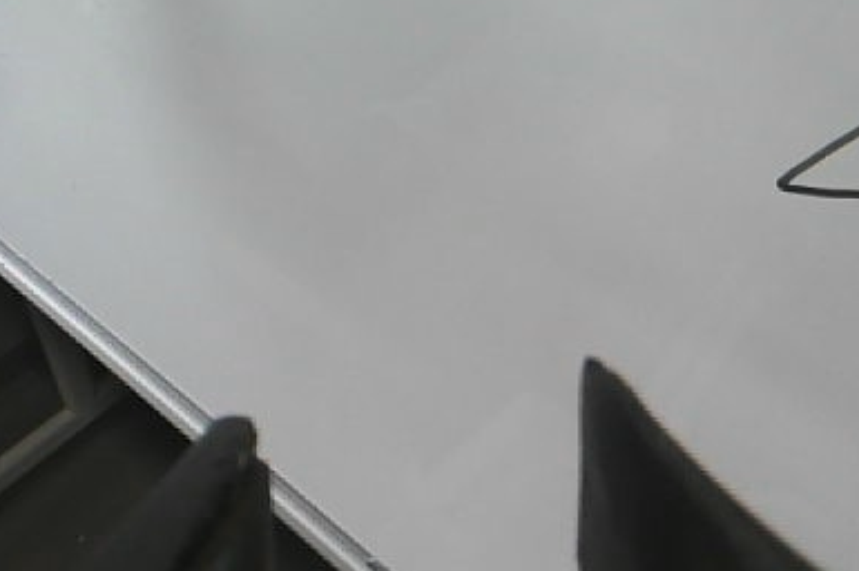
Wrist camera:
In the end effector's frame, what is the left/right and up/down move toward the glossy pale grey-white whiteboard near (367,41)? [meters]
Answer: Move the gripper 0.023 m to the left and 0.034 m down.
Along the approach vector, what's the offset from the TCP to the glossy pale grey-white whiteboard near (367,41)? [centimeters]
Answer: Approx. 36.1 cm.
